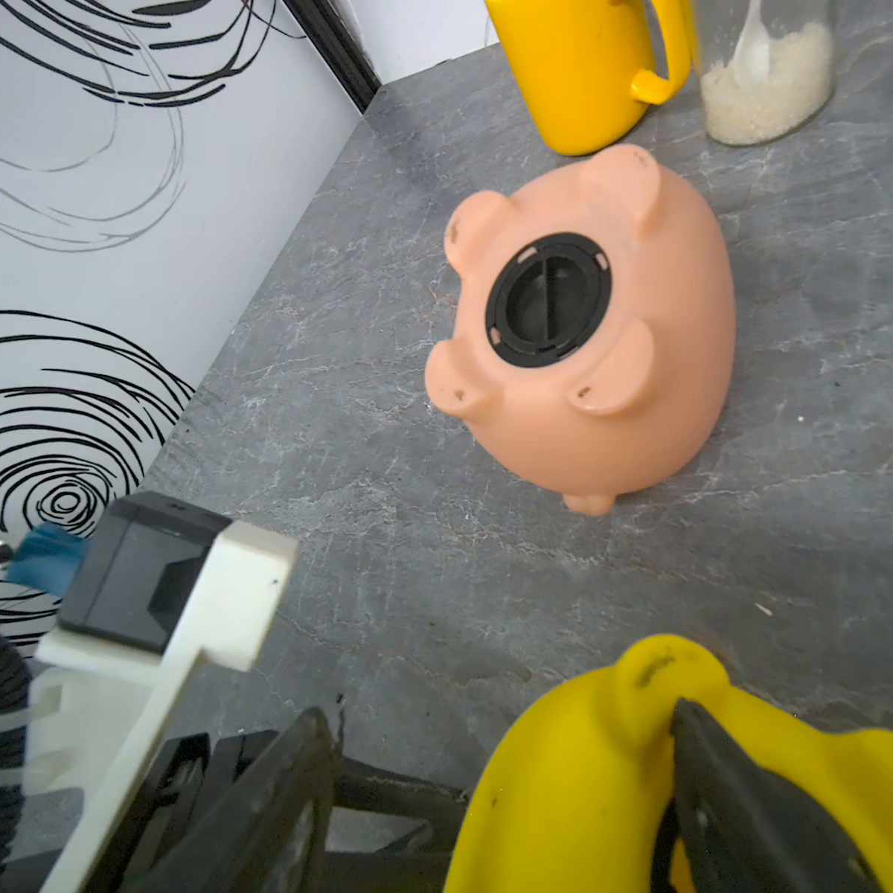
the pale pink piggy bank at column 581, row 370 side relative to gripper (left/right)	right
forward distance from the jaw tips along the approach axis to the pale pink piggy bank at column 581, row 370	7.5 centimeters
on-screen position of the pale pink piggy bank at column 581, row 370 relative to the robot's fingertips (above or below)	above
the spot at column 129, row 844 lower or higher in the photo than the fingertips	lower
